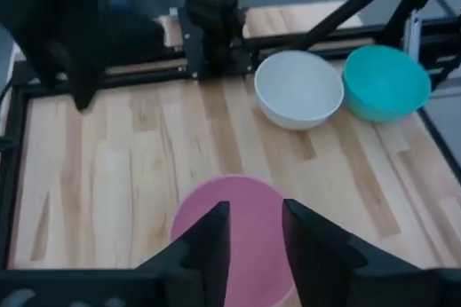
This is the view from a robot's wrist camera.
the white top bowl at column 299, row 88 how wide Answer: 14.0 centimetres
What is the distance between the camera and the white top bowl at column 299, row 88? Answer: The white top bowl at column 299, row 88 sits about 53.3 centimetres away.
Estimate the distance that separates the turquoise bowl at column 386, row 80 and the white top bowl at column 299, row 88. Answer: Best guess: 17.5 centimetres.
